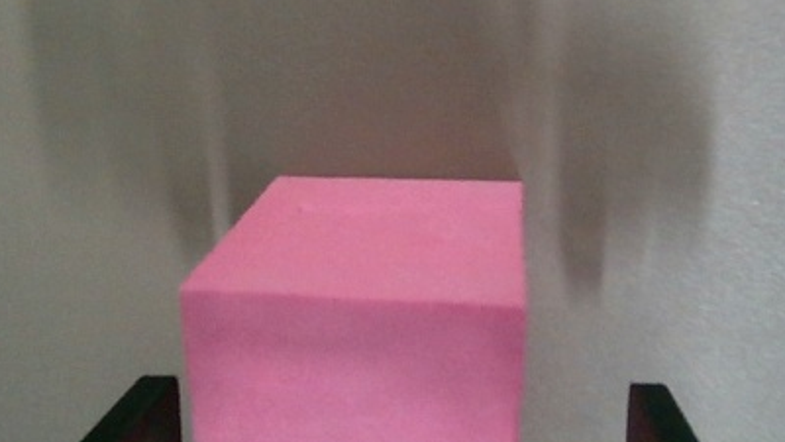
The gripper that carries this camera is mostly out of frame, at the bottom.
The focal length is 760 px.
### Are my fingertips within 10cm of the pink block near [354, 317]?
yes

